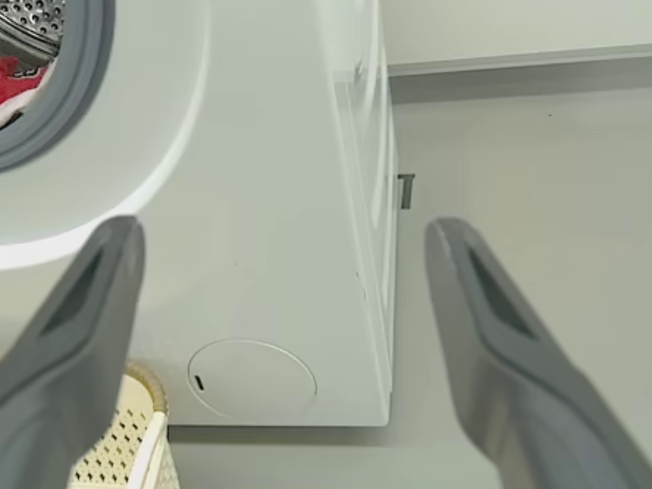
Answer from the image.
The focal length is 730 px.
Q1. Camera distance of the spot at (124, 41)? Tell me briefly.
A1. The depth of the spot at (124, 41) is 401 mm.

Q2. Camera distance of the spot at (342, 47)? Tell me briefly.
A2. The depth of the spot at (342, 47) is 421 mm.

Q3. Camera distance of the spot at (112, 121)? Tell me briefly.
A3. The depth of the spot at (112, 121) is 438 mm.

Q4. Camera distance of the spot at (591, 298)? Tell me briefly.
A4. The depth of the spot at (591, 298) is 692 mm.

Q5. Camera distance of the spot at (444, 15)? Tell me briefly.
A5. The depth of the spot at (444, 15) is 930 mm.

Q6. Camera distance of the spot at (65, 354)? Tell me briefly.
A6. The depth of the spot at (65, 354) is 77 mm.

